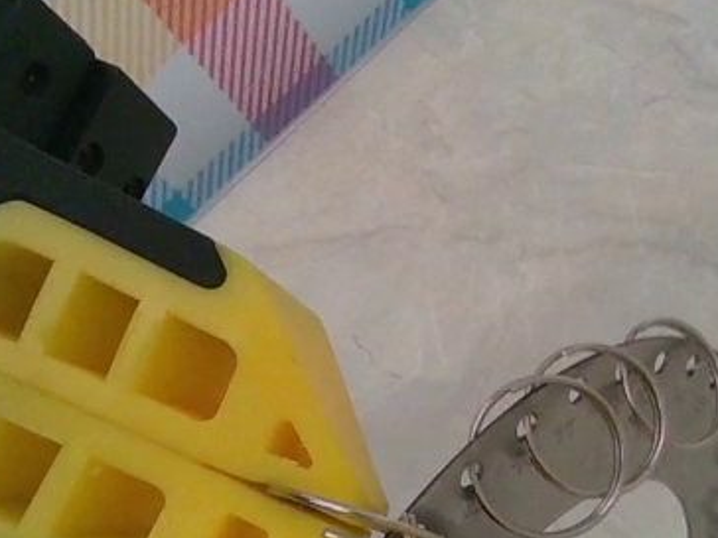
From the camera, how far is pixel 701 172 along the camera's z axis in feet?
1.205

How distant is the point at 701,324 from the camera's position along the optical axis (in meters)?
0.318

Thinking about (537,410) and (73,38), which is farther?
(73,38)

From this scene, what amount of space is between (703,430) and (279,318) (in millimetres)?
70

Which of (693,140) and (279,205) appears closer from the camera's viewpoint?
(693,140)

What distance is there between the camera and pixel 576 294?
1.195 feet

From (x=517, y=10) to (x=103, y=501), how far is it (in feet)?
1.696

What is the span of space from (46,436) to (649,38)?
1.450 feet

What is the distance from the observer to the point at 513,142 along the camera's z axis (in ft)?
1.507

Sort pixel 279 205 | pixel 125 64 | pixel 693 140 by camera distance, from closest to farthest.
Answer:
1. pixel 693 140
2. pixel 279 205
3. pixel 125 64

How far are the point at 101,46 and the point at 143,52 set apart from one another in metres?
0.031

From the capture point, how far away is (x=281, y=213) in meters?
0.552

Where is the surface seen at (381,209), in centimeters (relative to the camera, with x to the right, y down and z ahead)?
(1.5, -3.6, 49.0)

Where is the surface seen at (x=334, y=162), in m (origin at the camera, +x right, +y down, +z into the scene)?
(-0.017, -0.074, 0.554)

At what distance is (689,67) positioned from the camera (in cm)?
41.6

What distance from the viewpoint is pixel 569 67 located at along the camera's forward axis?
47.5cm

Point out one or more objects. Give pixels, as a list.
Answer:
- hanging silvery-grey toothed metal keyring (685, 521)

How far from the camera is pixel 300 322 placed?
0.101 m
